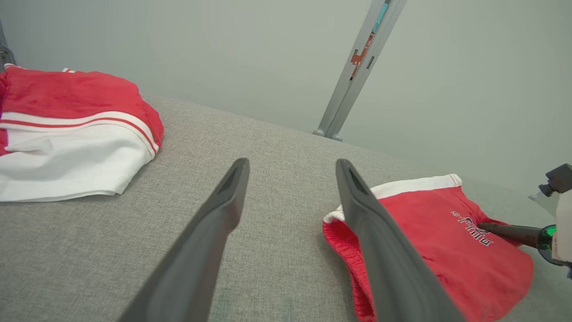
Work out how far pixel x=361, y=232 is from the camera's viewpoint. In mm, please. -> 77
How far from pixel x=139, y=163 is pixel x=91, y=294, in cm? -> 11.6
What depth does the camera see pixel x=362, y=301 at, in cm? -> 16.8
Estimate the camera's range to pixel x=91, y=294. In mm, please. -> 137
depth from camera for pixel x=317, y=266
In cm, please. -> 19.7
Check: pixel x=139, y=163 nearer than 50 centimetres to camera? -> Yes.
